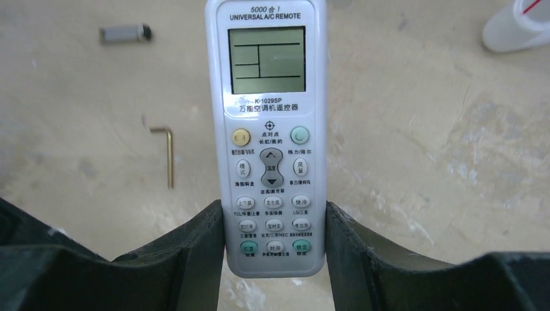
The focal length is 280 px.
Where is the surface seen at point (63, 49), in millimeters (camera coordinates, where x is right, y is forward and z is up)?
(-235, 302, 119)

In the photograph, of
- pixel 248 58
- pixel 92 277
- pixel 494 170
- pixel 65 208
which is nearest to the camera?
pixel 92 277

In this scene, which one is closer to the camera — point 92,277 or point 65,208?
point 92,277

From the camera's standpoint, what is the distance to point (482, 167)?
9.75 inches

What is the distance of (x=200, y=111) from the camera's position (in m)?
0.279

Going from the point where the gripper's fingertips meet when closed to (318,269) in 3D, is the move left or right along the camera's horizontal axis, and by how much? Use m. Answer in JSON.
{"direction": "right", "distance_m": 0.020}

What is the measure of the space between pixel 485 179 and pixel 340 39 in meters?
0.183

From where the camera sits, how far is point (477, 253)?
0.243 meters

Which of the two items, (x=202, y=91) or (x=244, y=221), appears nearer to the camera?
(x=244, y=221)

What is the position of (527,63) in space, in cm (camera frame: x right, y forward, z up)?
(22.3, 25.1, 8.6)

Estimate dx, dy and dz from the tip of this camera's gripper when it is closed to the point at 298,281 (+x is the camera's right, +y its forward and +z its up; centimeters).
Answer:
(1.8, 10.8, -8.5)

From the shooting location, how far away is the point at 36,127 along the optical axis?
0.297m

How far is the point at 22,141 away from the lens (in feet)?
0.976

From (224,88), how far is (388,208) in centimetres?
19.7

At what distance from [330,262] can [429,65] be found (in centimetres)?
22.0

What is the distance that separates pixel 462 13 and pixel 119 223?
387 millimetres

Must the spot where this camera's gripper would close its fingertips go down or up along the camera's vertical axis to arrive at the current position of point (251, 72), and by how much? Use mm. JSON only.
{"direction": "up", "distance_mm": 61}

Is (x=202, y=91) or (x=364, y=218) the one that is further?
(x=202, y=91)

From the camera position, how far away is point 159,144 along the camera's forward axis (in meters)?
0.281

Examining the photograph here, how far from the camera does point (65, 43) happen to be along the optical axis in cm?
30.2

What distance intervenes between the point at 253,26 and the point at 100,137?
0.251 m

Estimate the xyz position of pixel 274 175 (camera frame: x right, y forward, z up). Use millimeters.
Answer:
(-3, 122, -7)

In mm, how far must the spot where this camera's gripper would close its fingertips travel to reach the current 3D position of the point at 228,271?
148

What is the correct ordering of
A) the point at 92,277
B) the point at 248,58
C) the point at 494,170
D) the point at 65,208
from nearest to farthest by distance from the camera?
the point at 92,277 < the point at 248,58 < the point at 494,170 < the point at 65,208

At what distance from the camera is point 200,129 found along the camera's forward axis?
27.8 cm

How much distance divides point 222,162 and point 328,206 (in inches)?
2.11

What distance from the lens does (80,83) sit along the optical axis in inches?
11.66
